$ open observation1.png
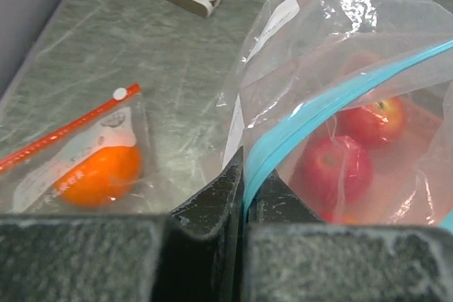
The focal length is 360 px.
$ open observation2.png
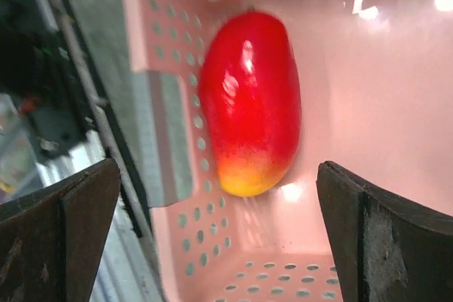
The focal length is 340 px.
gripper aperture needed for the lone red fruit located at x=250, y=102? 6.3 cm
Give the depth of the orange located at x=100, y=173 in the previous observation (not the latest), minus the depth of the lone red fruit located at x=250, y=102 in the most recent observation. 12.4 cm
